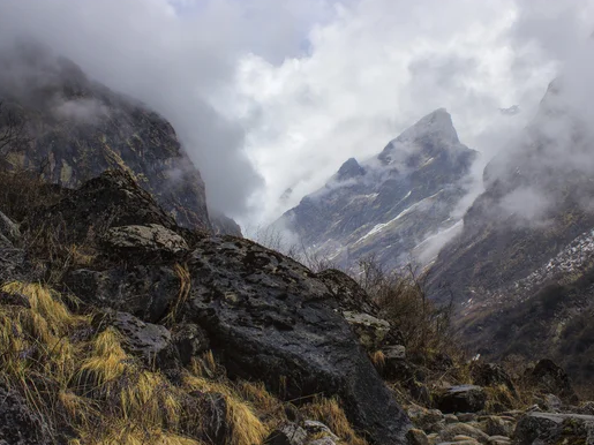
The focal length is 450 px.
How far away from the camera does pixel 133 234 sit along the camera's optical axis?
6.62 m

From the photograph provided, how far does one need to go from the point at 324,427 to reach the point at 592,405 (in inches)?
334

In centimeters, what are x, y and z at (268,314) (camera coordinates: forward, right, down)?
(640, -41, 132)

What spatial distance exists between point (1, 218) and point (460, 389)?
8.32 m

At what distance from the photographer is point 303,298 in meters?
6.85

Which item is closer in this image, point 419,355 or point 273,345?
point 273,345

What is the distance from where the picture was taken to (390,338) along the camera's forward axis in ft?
29.8

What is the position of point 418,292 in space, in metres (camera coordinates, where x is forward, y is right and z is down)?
(13.44, 3.64, 2.11)

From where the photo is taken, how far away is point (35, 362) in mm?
3723

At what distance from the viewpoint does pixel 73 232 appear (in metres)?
7.08

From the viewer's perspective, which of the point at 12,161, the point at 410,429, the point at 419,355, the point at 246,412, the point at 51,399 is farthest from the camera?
the point at 12,161

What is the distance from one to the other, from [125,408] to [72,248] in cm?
336

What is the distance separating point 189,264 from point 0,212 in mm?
2722

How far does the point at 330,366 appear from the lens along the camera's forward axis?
6.02 meters

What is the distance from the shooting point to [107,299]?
226 inches

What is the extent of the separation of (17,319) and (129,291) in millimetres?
1856

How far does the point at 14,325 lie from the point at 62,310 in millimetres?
891

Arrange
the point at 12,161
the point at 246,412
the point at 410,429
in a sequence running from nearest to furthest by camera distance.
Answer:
the point at 246,412, the point at 410,429, the point at 12,161

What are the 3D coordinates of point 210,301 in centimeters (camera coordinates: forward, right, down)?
(640, -124, 114)

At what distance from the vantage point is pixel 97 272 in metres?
5.83

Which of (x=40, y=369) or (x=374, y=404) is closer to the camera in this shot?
(x=40, y=369)

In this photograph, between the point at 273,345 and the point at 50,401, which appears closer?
the point at 50,401

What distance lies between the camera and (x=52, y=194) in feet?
31.6
